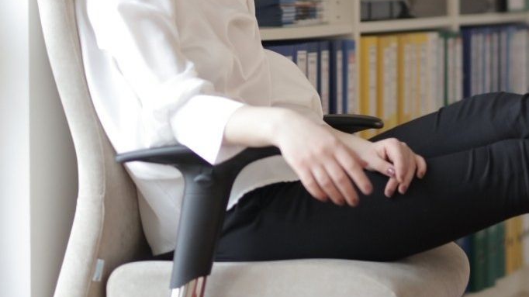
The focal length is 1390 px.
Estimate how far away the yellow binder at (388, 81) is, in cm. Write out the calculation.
Edge pixels: (388, 35), (390, 126)
True size ≈ 22.3 cm
Apparent size = √((390 − 388)² + (126 − 35)²) = 91 px
Depth = focal length × true size / apparent size = 1390 × 22.3 / 91 = 340.6 cm
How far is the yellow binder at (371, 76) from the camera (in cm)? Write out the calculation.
Edge pixels: (367, 36), (371, 115)
True size ≈ 18.7 cm
Apparent size = √((371 − 367)² + (115 − 36)²) = 79 px
Depth = focal length × true size / apparent size = 1390 × 18.7 / 79 = 329.0 cm
